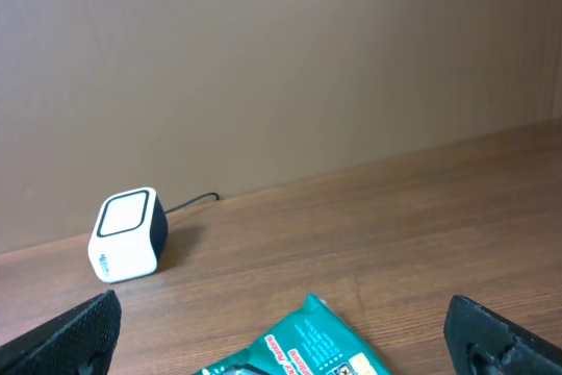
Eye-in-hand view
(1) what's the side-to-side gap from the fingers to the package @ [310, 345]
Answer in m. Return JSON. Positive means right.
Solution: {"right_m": 0.021}
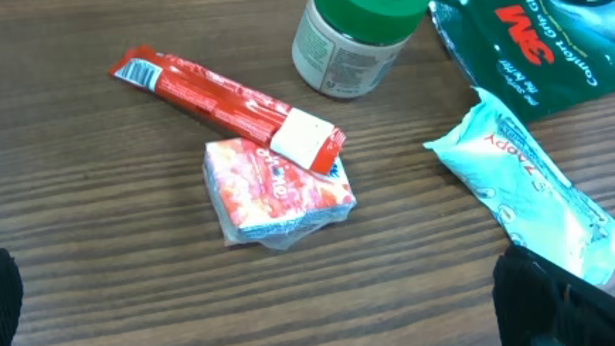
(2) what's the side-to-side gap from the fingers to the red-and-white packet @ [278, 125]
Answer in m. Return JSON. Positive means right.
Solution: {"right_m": 0.011}
